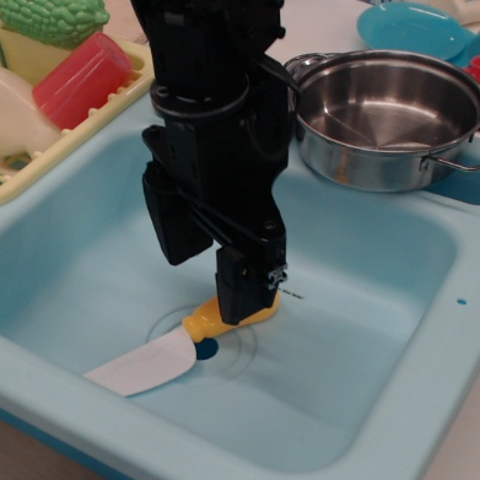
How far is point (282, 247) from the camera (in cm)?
32.3
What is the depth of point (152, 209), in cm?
36.6
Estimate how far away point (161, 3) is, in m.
0.274
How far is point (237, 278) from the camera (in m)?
0.318
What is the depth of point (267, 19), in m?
0.283
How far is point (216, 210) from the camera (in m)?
0.313
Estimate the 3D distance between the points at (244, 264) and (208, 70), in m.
0.082
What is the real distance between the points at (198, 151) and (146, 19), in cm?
5.4
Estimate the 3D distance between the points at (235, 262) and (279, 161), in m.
0.052
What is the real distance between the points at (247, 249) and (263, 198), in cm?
2.3
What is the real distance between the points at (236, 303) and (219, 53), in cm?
11.0
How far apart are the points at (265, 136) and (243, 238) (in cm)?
4.4
